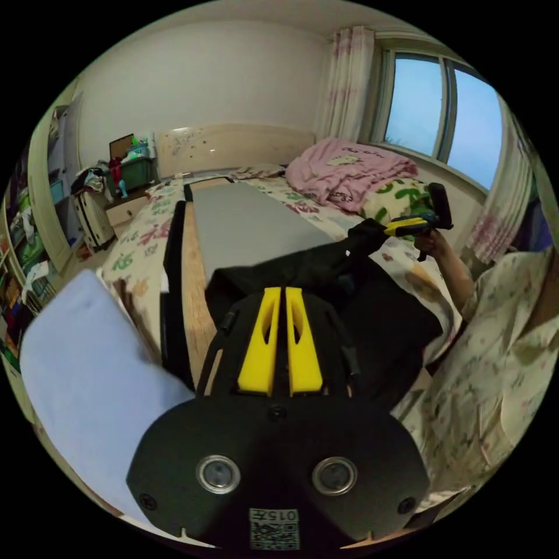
Question: Which is at less depth: the surface at x=385, y=198 or the surface at x=177, y=220?
Answer: the surface at x=177, y=220

Question: Work out how far the surface at x=154, y=294 is from the camera's viewpoint. Answer in centimeters.
Answer: around 35.3 centimeters

Question: For the log: distance between the surface at x=385, y=198 and the surface at x=146, y=265? Answer in centimeters.
Answer: around 120.3 centimeters

Question: What's the camera's distance to the surface at x=146, y=265? Answer in centimeters.
Answer: around 42.9 centimeters

